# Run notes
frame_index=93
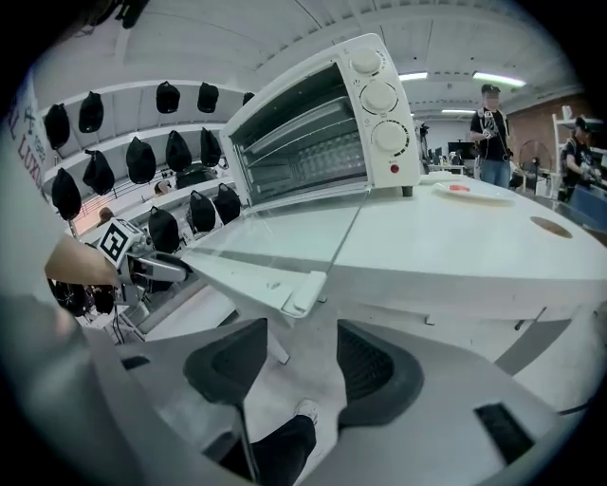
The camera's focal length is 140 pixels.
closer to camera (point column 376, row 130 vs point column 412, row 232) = point column 412, row 232
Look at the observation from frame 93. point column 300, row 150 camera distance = 45.6 cm
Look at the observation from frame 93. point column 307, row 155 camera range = 45.6 cm
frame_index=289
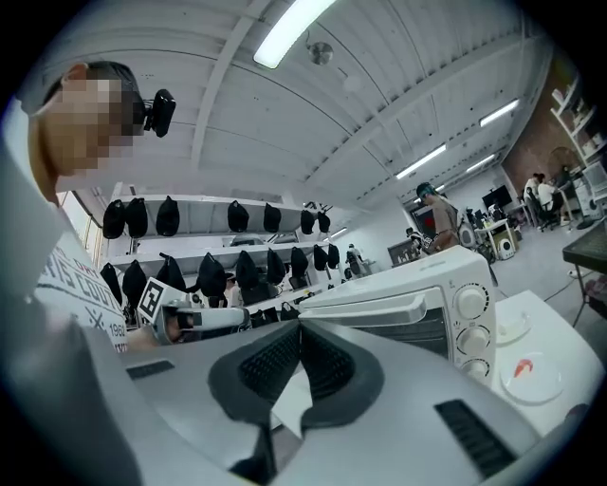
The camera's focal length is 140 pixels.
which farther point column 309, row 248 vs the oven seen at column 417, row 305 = point column 309, row 248
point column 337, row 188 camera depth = 321.4 cm
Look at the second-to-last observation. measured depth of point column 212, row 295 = 112.7 cm
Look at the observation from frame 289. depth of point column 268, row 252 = 108.6 cm
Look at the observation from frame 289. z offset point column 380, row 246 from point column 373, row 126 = 288.9 cm
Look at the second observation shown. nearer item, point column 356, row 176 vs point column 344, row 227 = point column 356, row 176
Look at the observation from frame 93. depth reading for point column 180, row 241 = 72.2 cm
